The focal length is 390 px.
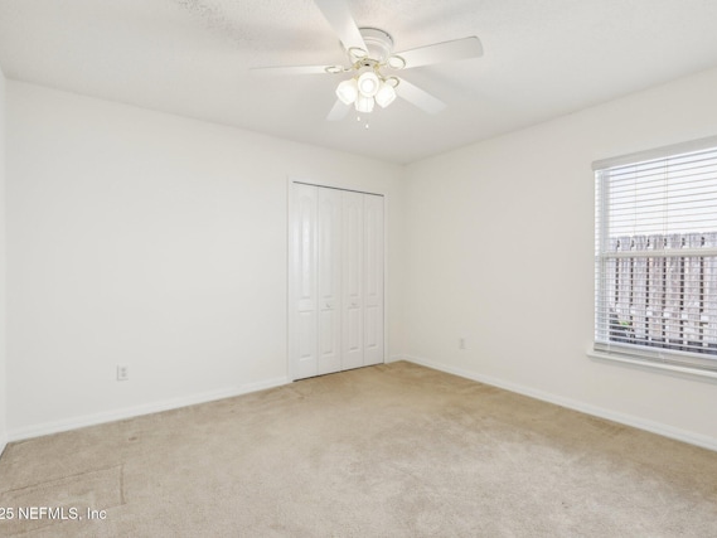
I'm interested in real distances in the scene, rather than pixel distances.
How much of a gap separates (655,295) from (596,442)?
1177mm

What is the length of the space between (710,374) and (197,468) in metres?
3.37

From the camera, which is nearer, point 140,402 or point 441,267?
point 140,402

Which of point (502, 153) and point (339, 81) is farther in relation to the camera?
point (502, 153)

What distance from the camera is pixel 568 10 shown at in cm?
199

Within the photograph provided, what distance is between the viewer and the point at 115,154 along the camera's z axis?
3193mm

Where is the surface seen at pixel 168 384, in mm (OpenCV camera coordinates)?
(-1641, 1003, 3424)

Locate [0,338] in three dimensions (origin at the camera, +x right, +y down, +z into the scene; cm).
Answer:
(-237, 46, 266)

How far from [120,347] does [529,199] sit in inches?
150

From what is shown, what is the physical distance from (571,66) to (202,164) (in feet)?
10.0

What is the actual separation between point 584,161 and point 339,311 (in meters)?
2.85

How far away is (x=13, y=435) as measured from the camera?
110 inches

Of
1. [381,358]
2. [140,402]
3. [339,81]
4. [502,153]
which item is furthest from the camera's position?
[381,358]

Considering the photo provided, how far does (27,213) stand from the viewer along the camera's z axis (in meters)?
2.88

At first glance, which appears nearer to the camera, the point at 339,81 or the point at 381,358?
the point at 339,81

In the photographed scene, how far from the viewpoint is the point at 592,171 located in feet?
10.4

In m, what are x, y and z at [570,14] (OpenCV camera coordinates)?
(1.12, -1.34, 2.02)

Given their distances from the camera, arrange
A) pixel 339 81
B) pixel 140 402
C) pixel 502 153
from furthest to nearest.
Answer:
1. pixel 502 153
2. pixel 140 402
3. pixel 339 81

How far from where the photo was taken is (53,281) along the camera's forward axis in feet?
9.73

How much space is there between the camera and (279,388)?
392cm

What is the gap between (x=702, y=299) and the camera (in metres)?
2.61

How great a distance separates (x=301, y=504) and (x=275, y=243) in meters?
2.55

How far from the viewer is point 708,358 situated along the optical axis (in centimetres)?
259
